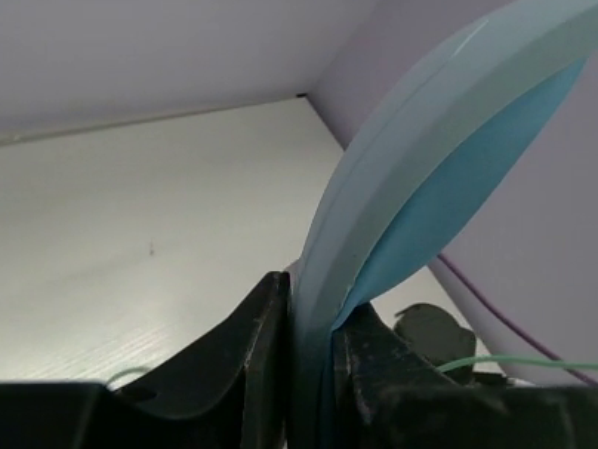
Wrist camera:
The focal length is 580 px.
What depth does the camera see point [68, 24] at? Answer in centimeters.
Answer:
61.0 centimeters.
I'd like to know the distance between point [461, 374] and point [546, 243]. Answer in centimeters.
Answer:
47.6 centimeters.
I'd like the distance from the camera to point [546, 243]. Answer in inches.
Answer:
33.8 inches.
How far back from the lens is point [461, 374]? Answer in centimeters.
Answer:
46.0 centimeters.
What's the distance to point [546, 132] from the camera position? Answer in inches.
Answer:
32.1 inches.
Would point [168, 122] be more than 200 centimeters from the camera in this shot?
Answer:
No.
